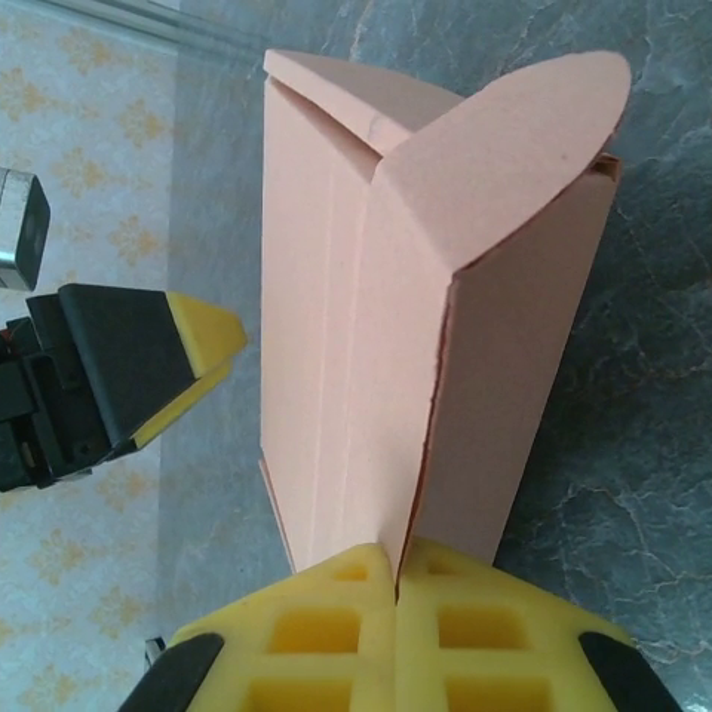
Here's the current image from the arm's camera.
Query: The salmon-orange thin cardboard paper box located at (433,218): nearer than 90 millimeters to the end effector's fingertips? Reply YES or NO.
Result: YES
